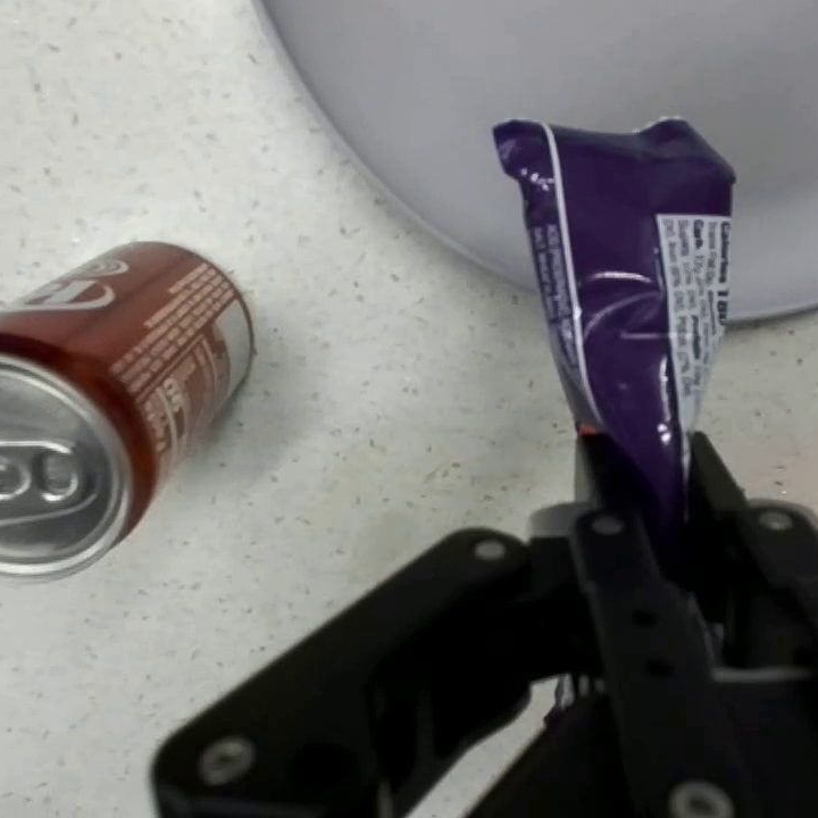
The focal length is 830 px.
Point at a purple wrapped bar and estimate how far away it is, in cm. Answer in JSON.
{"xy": [618, 263], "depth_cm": 14.2}
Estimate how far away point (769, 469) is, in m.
0.29
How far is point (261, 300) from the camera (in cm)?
26.7
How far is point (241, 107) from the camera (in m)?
0.24
